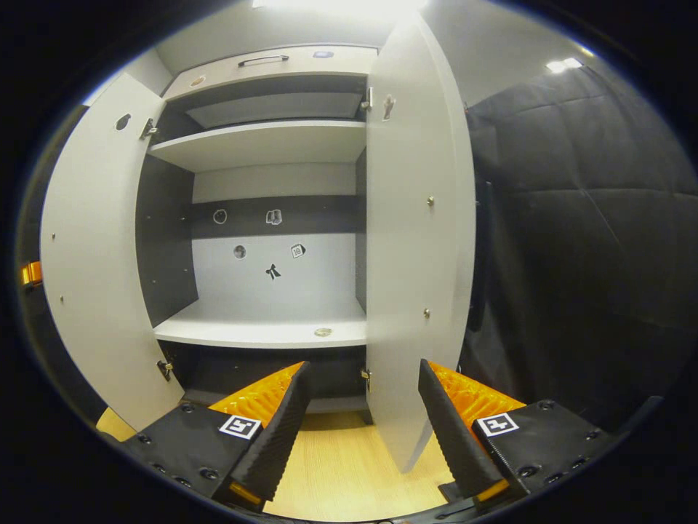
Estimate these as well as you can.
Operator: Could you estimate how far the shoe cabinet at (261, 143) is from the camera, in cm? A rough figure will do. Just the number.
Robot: 42
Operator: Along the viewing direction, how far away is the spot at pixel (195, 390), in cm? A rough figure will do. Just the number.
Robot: 41
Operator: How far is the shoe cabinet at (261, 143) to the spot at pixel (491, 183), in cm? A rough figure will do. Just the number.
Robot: 83
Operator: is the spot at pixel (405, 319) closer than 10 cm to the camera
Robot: nope
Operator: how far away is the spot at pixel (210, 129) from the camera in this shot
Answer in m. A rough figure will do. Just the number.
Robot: 0.54
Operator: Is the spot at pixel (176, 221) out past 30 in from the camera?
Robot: nope
